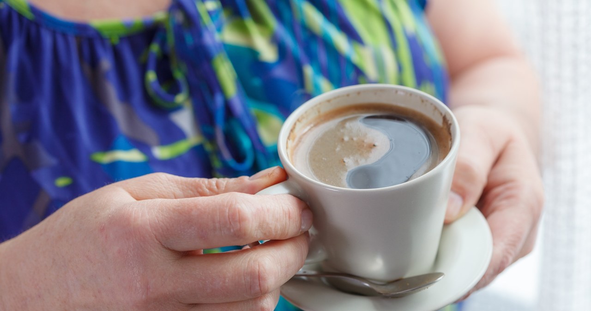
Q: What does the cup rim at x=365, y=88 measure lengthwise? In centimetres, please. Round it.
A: About 8 centimetres, I think.
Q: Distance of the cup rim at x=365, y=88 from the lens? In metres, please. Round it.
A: Looks like 0.36 metres.
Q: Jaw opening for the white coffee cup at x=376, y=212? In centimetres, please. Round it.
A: Probably around 9 centimetres.
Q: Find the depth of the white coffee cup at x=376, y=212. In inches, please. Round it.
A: The depth is 12 inches.
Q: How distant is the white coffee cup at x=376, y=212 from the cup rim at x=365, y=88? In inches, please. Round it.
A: About 3 inches apart.
